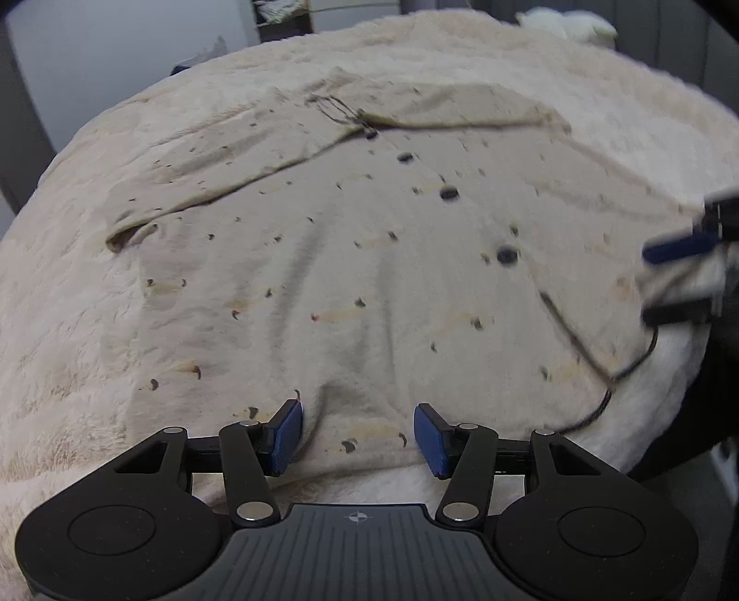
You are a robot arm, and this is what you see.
Of the spot at (230, 442) and the bed @ (60, 370), which has the smaller depth?
=> the spot at (230, 442)
distance camera the shirt @ (351, 259)
Give it in centimetres. A rough figure will do.
=> 24 centimeters
Is it more than 10 centimeters from the camera to the spot at (393, 224)? (Y/N)
=> Y
The spot at (259, 367) and the spot at (603, 469): which one is nearer to the camera?
=> the spot at (603, 469)
nearer the camera? the spot at (76, 399) or the spot at (523, 174)
=> the spot at (76, 399)
Camera distance of the spot at (214, 245)? Give it in centimetres. A rough figure will do.
=> 26 centimeters
